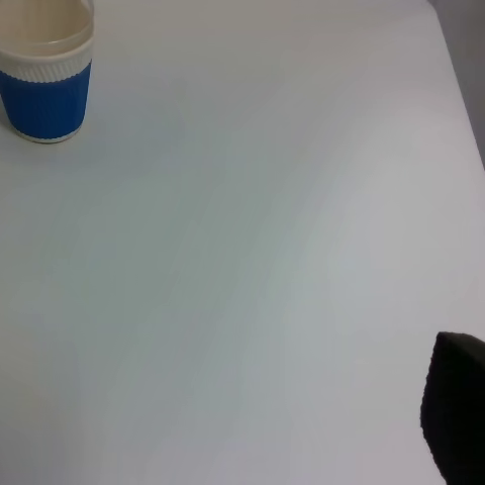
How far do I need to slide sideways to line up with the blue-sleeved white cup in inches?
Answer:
With respect to the gripper tips, the lateral displacement of the blue-sleeved white cup is 2.5 in left.
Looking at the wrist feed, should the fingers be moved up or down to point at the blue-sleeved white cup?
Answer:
Judging by the wrist camera, the tool tip reaches alignment with the blue-sleeved white cup by moving up.
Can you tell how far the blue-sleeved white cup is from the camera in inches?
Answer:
The camera sees the blue-sleeved white cup at a depth of 13.6 in.
